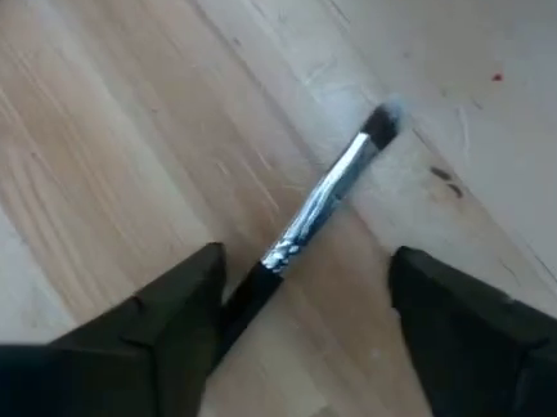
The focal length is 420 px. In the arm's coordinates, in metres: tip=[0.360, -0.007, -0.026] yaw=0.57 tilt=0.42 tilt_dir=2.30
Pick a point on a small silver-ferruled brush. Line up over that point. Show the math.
Small silver-ferruled brush: at (315, 209)
Going straight down, the gripper lands at: (308, 260)
Error right in the image: about 0.001 m
Error up in the image: about 0.013 m
Image right, in the arm's axes = (cos(yaw), sin(yaw)) = (cos(0.57), sin(0.57)) = (0.842, 0.540)
Image up, in the arm's axes = (-sin(yaw), cos(yaw)) = (-0.540, 0.842)
Move = error right * image right + error up * image up = 0.001 * (0.842, 0.540) + 0.013 * (-0.540, 0.842) = (-0.006, 0.011) m
New position = tip + move = (0.360, -0.007) + (-0.006, 0.011) = (0.354, 0.004) m
Distance to move = sqrt((-0.006)^2 + 0.011^2) = 0.013 m
Lined up to begin with (within 0.02 m)? 0.013 < 0.02, so yes
